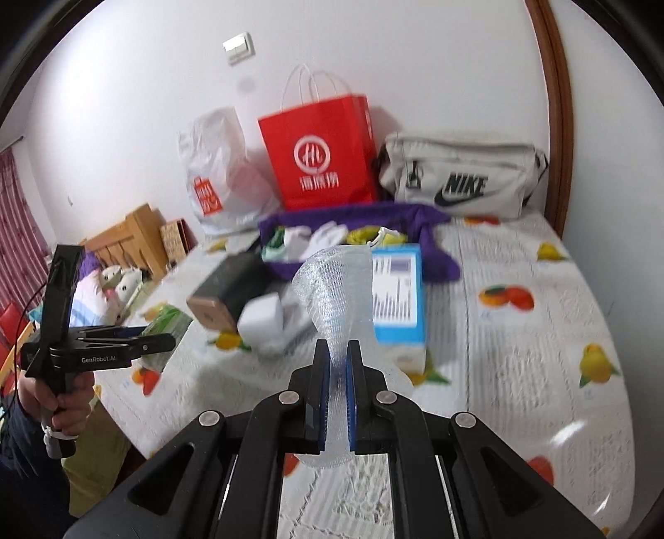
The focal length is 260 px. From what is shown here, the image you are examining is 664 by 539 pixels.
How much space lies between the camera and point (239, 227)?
614 millimetres

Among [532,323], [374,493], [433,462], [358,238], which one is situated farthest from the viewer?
[358,238]

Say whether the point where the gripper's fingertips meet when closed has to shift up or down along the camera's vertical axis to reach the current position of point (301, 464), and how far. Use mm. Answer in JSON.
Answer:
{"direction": "down", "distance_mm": 134}

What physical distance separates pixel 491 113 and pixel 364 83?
317 mm

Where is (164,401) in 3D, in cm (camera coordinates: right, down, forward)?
(-23.6, 16.4, 26.3)

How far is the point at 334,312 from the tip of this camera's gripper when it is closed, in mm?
21

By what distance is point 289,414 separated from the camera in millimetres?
68

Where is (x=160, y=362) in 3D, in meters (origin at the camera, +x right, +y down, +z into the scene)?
(-0.184, 0.084, 0.211)

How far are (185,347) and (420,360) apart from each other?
0.339 m

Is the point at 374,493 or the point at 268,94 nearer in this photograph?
the point at 374,493

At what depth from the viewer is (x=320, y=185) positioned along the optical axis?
1.814 ft

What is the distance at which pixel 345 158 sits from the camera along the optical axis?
0.497 meters

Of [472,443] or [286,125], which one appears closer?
[472,443]

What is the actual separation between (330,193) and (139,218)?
856 mm

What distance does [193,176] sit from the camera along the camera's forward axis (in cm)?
52.6

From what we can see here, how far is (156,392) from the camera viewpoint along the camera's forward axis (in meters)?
0.276

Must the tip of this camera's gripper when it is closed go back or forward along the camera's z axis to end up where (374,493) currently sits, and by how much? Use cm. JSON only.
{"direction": "forward", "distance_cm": 3.1}

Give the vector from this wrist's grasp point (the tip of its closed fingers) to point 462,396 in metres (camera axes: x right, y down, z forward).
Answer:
(0.122, 0.077, 0.083)

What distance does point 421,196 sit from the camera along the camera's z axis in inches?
19.08

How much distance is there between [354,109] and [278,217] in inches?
11.81

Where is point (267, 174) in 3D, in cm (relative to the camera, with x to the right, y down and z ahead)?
(-20.1, -31.1, 67.4)

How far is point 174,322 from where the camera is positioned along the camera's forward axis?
0.771ft

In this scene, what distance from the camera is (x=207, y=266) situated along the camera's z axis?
0.535 meters

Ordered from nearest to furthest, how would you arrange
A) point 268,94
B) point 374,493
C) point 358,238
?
point 374,493 → point 358,238 → point 268,94

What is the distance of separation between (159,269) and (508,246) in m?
1.251

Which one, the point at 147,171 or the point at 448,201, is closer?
the point at 448,201

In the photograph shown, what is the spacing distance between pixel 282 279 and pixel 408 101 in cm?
50.1
